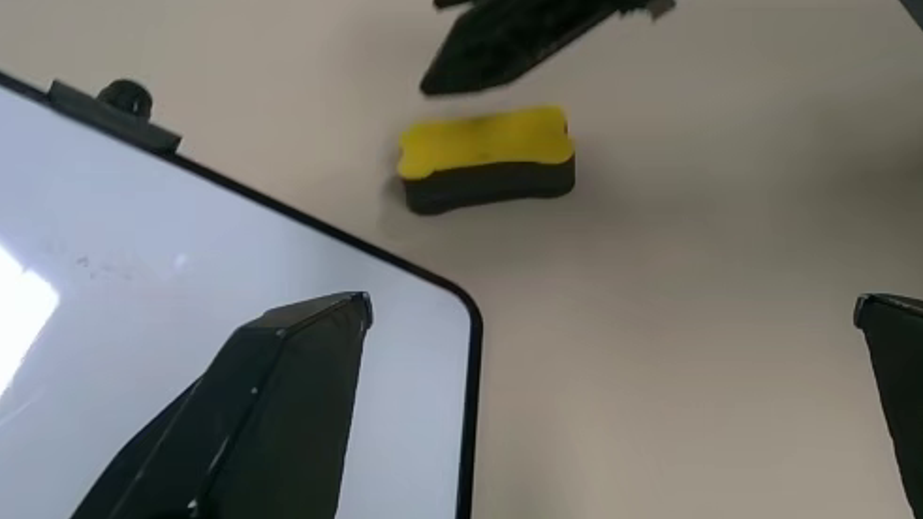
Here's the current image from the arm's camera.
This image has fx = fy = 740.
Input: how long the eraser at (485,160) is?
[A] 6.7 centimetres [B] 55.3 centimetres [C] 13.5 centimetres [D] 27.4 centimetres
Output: [A] 6.7 centimetres
